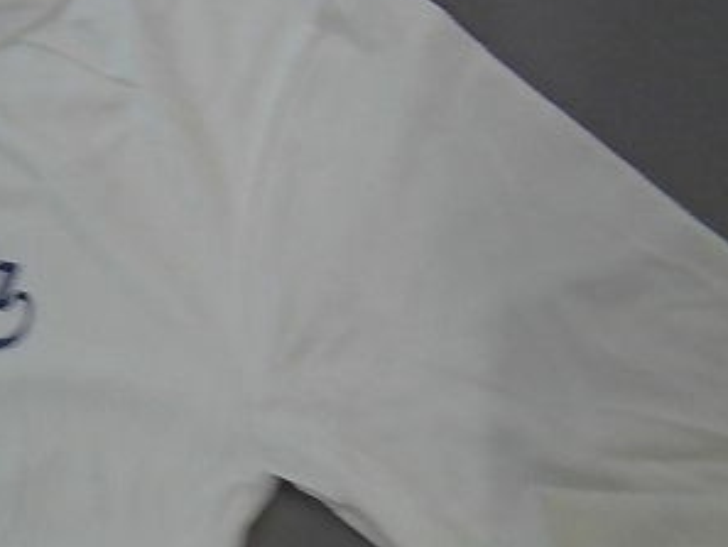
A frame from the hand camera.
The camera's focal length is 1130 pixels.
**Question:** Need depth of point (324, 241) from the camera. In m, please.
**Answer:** approx. 0.416m

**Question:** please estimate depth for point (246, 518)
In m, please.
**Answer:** approx. 0.408m

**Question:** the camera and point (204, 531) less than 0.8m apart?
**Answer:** yep

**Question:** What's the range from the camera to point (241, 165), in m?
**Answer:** approx. 0.439m

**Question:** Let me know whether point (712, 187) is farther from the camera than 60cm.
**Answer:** nope

